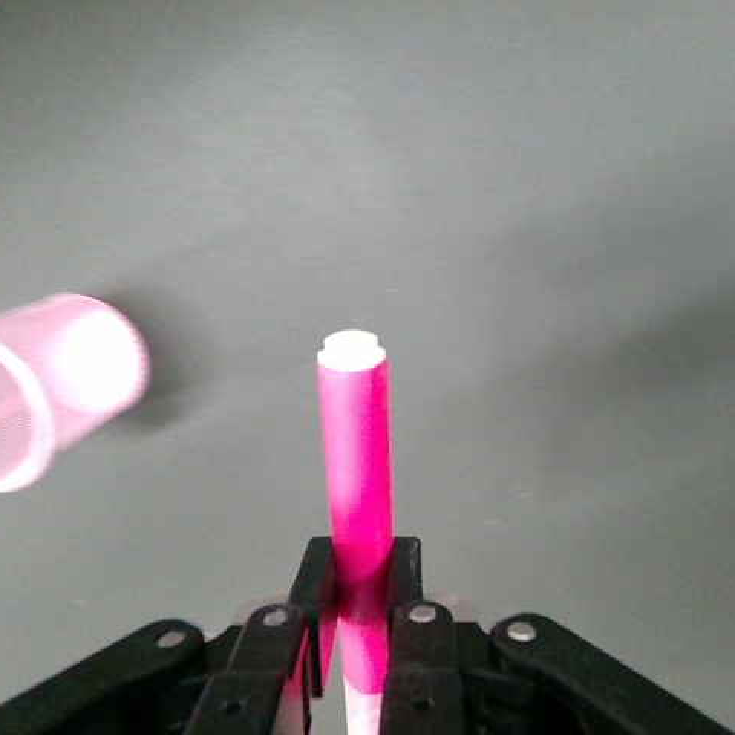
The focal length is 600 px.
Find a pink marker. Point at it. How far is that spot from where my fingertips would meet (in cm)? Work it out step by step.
Where the fingertips would meet: pixel (365, 598), depth ≈ 16.4 cm
Pink marker: pixel (352, 366), depth ≈ 12.7 cm
Ahead = object depth − fingertip depth = 12.7 − 16.4 = -3.7 cm
Right of the fingertips ≈ 0.0 cm
Down from the fingertips ≈ -6.4 cm
Distance = √(ahead² + right² + down²) = √((-3.7)² + 0.0² + (-6.4)²) = 7.4 cm
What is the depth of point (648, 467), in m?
0.358
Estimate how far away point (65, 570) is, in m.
0.450
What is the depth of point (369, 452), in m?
0.133
